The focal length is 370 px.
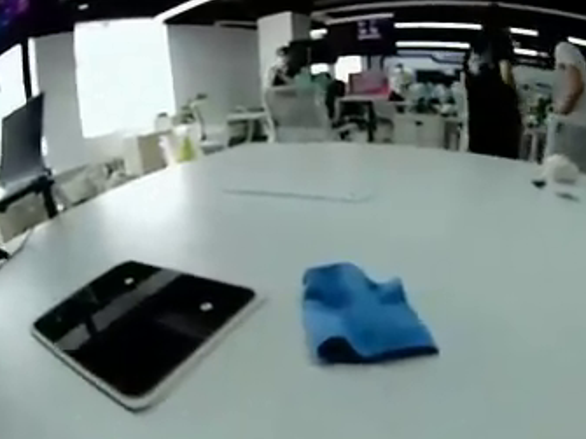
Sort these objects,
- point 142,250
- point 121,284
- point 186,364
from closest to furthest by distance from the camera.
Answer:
point 186,364 → point 121,284 → point 142,250

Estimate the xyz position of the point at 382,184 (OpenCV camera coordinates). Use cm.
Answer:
(16.5, -6.9, 68.0)

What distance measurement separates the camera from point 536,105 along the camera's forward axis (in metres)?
2.562

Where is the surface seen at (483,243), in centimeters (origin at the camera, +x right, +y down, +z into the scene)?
(22.9, 2.2, 40.5)

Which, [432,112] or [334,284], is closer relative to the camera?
[334,284]

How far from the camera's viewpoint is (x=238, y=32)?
6.351m

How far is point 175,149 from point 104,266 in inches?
170.22

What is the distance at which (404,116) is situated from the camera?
8.935 ft

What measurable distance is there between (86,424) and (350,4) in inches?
266.90

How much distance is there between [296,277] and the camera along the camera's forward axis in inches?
14.47

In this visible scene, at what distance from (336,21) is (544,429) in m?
3.281

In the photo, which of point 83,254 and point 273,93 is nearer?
point 83,254

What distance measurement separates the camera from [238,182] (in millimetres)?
788

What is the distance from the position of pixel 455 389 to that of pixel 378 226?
0.294 m

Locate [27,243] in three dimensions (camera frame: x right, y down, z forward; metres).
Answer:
(-0.584, 0.015, 0.658)

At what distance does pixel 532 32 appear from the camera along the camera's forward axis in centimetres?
465.6

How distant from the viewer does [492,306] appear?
0.926ft

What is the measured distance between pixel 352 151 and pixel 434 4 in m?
5.724

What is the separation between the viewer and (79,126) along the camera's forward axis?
4.522 metres

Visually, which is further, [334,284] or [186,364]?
[334,284]

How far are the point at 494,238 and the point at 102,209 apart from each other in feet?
2.581

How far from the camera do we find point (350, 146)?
1.145 meters

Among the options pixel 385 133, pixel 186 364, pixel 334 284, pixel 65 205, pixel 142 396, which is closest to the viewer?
pixel 142 396
